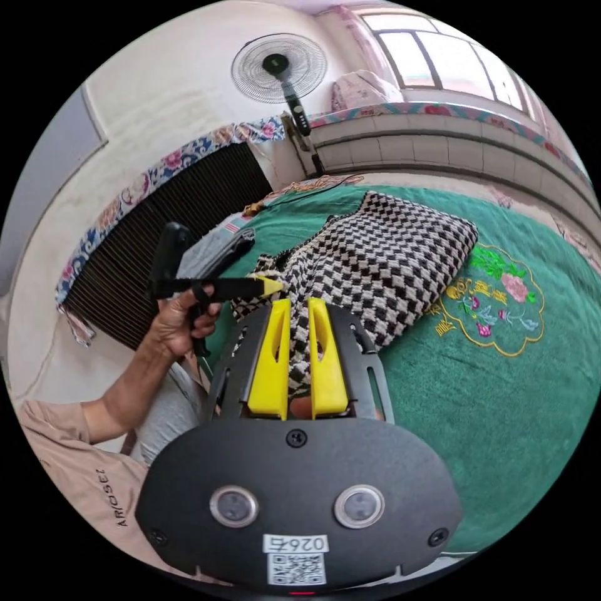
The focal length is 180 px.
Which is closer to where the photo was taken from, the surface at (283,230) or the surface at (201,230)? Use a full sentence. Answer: Of the surface at (283,230) and the surface at (201,230), the camera is closer to the surface at (283,230).
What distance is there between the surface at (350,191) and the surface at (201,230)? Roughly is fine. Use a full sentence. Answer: The estimated distance from the surface at (201,230) to the surface at (350,191) is 81 cm.
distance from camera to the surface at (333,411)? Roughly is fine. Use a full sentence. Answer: The estimated depth of the surface at (333,411) from the camera is 6 cm.
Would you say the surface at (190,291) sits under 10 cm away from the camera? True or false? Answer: false
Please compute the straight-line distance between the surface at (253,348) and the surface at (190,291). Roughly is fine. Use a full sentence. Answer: The segment joining the surface at (253,348) and the surface at (190,291) has a length of 16 cm.
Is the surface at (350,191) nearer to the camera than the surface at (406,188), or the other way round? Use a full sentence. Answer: Depth-wise, of the surface at (406,188) and the surface at (350,191), the nearer is the surface at (406,188).
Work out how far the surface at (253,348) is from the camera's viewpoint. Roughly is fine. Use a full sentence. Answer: The surface at (253,348) appears at a camera distance of 8 cm.
